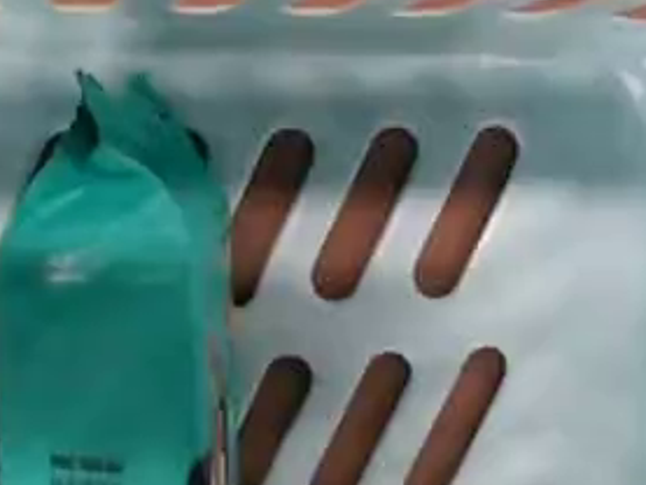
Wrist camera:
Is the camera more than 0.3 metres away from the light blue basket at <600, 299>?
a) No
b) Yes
a) No
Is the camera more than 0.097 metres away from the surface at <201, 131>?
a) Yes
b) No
a) Yes
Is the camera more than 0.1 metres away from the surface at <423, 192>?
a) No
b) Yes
b) Yes
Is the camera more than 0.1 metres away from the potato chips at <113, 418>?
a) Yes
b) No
a) Yes
